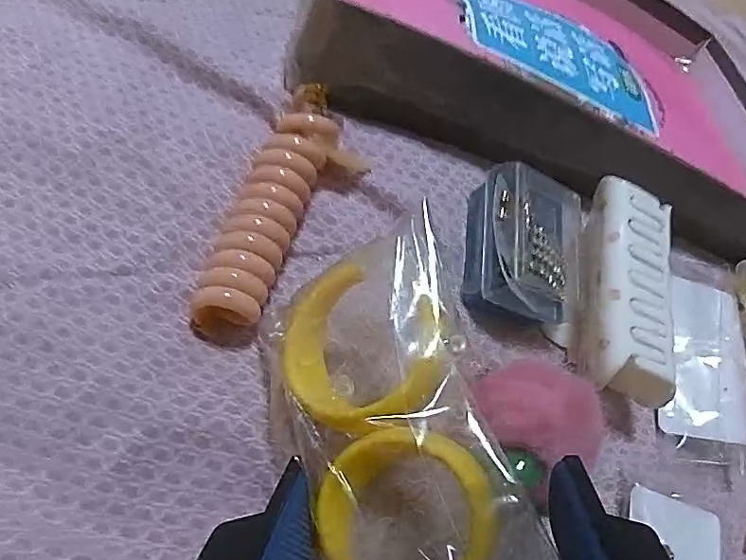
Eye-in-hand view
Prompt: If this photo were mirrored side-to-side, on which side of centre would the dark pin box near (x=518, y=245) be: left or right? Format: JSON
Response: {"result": "left"}

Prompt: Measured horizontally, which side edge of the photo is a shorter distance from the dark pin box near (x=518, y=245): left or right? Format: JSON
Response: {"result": "right"}

